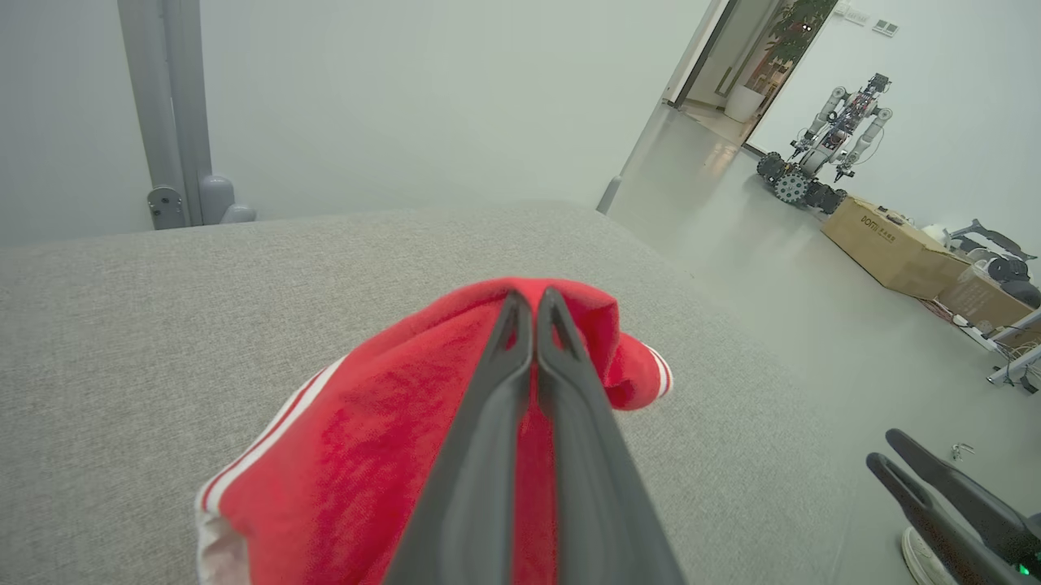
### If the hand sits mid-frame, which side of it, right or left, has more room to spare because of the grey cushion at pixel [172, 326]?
right

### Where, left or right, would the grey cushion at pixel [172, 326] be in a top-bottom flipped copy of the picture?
left

